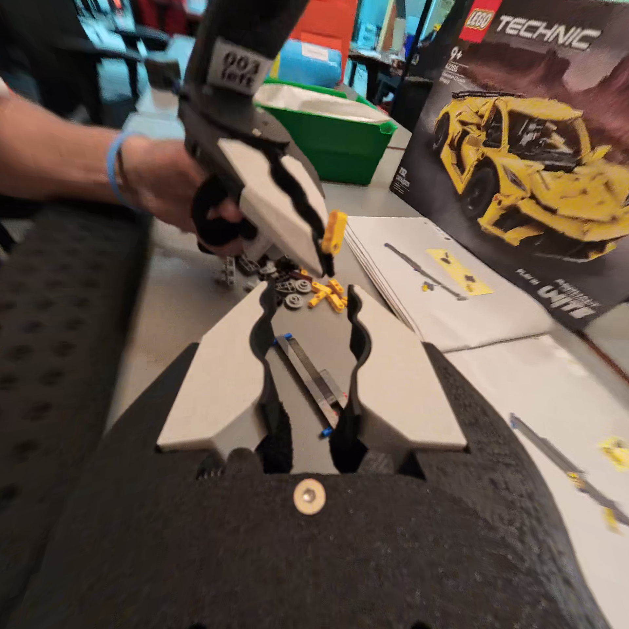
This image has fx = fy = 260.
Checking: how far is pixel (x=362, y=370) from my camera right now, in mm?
82 mm
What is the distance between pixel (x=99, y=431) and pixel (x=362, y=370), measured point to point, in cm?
17.8 cm
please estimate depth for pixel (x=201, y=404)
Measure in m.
0.072 m
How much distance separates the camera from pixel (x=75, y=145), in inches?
9.3 in
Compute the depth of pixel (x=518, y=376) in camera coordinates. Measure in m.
0.267 m
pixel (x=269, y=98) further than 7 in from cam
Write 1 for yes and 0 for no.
1
